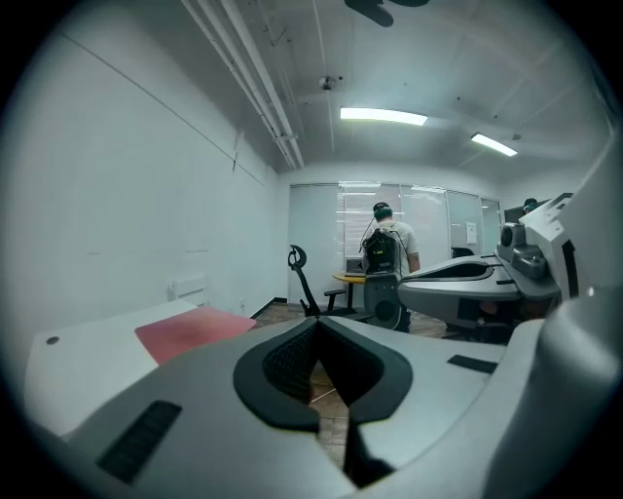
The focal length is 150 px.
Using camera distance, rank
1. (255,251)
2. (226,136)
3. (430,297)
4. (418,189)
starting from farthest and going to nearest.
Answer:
(418,189), (255,251), (226,136), (430,297)

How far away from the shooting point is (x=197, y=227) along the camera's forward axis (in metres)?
1.080

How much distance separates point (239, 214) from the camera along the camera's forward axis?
1.680 meters

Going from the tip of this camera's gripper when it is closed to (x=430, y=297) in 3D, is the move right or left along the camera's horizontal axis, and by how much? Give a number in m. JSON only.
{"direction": "right", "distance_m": 0.083}

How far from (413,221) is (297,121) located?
8.779 ft

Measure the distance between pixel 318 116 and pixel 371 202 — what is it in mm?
1828

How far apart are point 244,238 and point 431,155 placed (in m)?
3.917

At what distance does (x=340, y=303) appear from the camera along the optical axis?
260.2 cm

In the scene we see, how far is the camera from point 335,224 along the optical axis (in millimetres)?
2627

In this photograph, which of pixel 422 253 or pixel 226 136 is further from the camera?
pixel 422 253

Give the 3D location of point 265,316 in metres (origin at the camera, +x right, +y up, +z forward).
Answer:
(-0.761, -1.089, 2.149)

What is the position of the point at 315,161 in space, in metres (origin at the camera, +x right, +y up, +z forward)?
(0.052, 1.672, 2.594)

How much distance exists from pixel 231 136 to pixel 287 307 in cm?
272.0

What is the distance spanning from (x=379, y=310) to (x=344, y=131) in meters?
3.014

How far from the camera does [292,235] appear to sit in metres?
2.718

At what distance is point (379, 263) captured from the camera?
1205 mm

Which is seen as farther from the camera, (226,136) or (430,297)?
(226,136)

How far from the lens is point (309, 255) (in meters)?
2.695

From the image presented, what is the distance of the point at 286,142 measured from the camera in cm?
194.9

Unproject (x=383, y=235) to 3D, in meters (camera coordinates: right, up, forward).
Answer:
(0.565, 0.101, 1.120)

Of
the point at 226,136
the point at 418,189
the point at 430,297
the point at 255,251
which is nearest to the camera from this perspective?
the point at 430,297

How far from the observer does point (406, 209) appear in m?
2.450

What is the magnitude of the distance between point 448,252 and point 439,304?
3.481 metres

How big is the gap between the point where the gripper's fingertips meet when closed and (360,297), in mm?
2599

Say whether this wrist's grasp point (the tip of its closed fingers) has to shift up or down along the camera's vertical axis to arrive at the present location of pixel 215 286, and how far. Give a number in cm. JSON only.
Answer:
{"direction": "down", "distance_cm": 33.2}

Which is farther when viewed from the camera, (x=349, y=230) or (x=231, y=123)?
(x=349, y=230)

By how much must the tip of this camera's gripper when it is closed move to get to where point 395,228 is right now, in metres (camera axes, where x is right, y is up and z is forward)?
(0.695, 0.218, 1.042)
